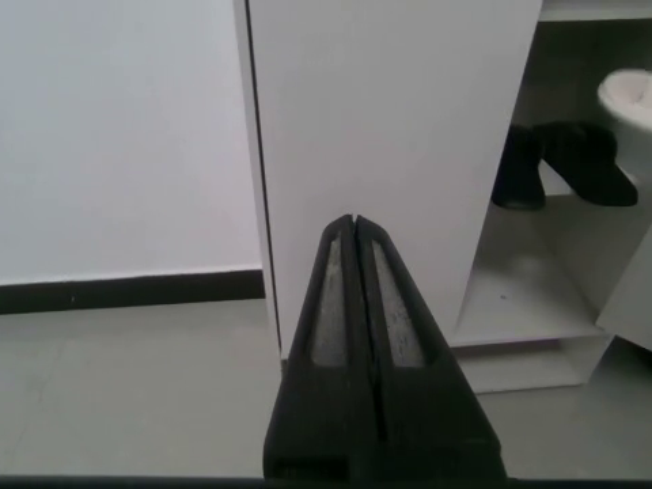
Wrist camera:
- So how far is the surface at (x=186, y=136) from the surface at (x=436, y=250) (centimeters)? Return JSON.
- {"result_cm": 43.2}
- How much distance separates the camera from the surface at (x=98, y=150) (centimeters)? Return JSON.
- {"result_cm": 71.2}
- Is the surface at (x=186, y=136) less than 140 cm from the camera? Return JSON.
- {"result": true}
- camera to the surface at (x=485, y=200) distance pls
[centimeters] Return JSON.
- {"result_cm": 50.5}
